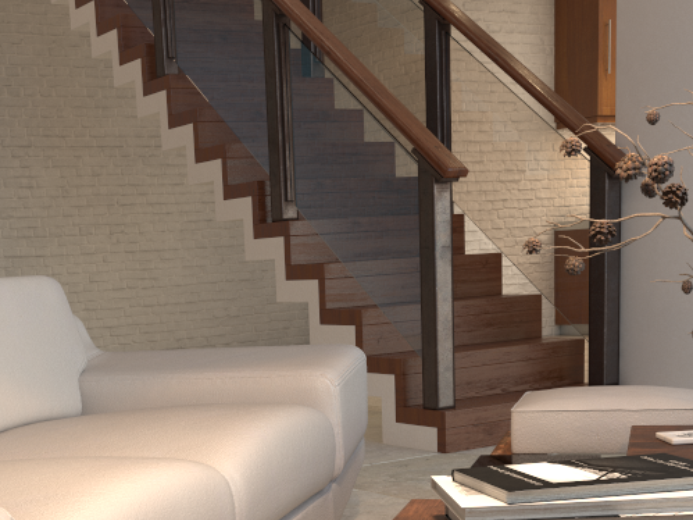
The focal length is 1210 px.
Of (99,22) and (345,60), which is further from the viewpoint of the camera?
(99,22)

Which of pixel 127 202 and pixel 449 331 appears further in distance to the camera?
pixel 127 202

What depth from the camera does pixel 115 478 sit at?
185cm

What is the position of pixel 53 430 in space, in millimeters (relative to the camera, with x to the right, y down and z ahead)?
(-637, 361, 2587)

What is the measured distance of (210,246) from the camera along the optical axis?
10359 mm

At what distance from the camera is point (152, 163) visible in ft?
33.0

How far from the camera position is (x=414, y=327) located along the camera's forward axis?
483 cm

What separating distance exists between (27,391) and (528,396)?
120cm

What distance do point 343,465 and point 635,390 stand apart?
0.72 m

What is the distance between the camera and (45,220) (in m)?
9.48

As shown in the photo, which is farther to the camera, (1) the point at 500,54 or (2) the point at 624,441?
(1) the point at 500,54

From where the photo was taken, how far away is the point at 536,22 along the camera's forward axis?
10.4m

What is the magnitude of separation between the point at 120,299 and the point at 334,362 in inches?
274

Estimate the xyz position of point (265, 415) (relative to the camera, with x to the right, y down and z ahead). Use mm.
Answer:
(-170, 326, 2591)

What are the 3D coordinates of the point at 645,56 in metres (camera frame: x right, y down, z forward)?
(1.15, -0.76, 5.17)

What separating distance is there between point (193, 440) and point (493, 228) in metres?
3.58

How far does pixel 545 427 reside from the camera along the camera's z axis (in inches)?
107

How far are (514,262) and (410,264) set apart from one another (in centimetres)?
97

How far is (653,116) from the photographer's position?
2128mm

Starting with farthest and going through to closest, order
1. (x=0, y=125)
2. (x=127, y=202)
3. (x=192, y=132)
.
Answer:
(x=127, y=202), (x=0, y=125), (x=192, y=132)

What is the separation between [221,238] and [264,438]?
8039 mm

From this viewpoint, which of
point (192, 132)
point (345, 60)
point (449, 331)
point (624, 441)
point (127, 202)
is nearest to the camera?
point (624, 441)

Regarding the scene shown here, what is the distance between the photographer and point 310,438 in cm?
273
